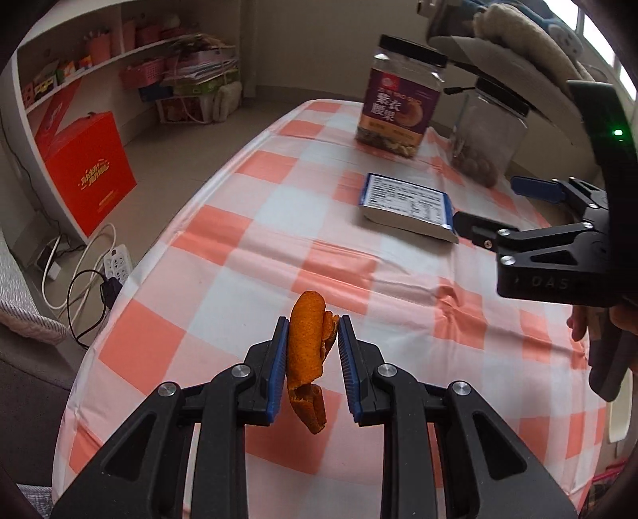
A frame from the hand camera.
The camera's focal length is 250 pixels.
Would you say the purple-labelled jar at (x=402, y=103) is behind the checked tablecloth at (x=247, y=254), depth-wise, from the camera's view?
Yes.

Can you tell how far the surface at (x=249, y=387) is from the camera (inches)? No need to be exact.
About 3 in.

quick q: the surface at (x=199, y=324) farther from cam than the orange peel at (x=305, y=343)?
Yes.

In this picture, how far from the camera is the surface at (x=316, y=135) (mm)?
About 321 mm.

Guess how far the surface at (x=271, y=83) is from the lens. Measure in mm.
About 1005 mm.

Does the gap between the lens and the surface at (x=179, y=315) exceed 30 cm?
No.

